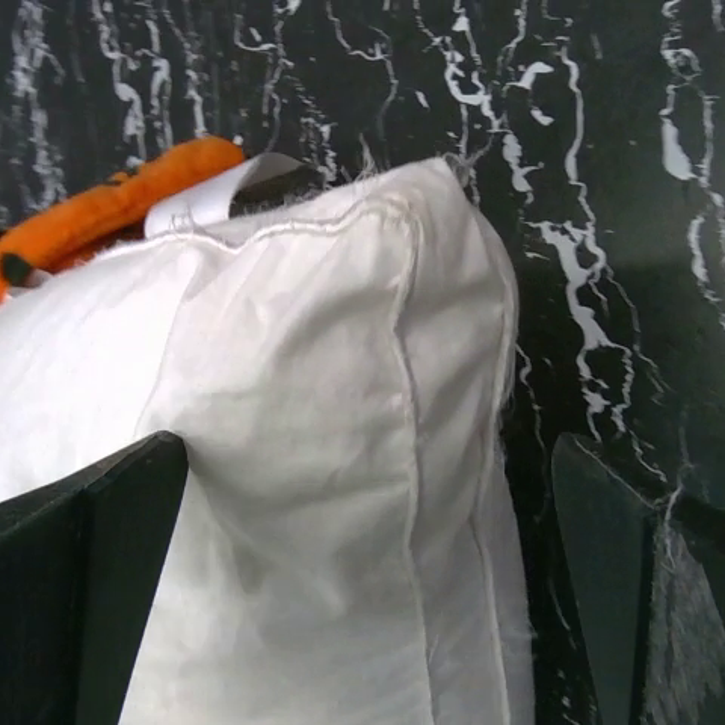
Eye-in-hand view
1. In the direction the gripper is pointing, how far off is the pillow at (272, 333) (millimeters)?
13 millimetres
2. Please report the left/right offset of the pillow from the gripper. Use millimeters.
19 millimetres left
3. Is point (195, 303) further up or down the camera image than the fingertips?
up
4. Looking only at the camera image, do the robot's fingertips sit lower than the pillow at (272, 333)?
yes
